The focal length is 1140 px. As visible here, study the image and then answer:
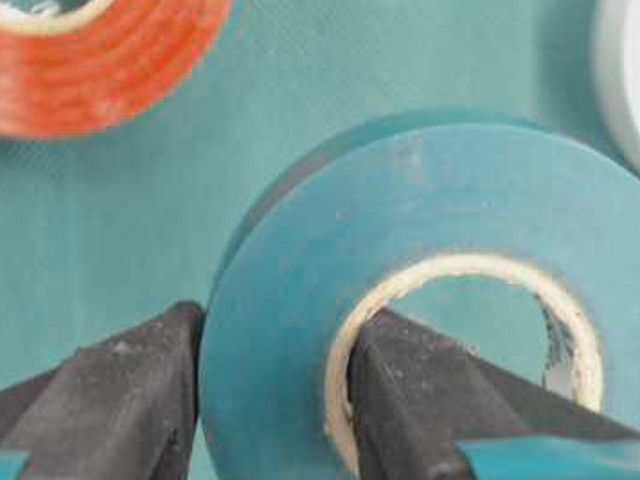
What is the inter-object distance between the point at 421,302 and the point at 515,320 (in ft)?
0.082

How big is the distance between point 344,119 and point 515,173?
0.372 feet

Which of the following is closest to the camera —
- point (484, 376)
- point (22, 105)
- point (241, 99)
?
point (484, 376)

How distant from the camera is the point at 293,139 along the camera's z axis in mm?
237

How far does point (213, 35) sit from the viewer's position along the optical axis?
0.701 ft

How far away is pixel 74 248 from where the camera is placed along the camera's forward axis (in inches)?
9.33

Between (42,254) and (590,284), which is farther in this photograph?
(42,254)

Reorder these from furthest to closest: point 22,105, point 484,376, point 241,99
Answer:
point 241,99, point 22,105, point 484,376

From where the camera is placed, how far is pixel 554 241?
0.425 feet

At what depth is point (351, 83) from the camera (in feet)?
0.776

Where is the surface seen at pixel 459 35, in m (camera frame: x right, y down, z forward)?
(0.028, -0.042, 0.238)

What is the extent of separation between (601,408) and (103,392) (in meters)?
0.058

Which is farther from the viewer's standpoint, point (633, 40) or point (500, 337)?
point (500, 337)

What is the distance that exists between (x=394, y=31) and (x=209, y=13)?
4.3cm

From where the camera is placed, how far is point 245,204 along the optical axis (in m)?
0.239

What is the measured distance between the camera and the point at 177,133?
0.235 metres

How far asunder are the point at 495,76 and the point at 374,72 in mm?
25

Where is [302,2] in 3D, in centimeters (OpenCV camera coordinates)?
(-0.3, -4.8, 23.2)

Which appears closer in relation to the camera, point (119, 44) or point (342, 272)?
point (342, 272)

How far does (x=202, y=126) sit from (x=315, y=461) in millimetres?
113

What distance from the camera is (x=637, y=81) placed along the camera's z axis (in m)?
0.226

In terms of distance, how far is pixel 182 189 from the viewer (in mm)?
237

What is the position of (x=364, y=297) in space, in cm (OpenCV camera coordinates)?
(0.5, 0.7, 13.1)
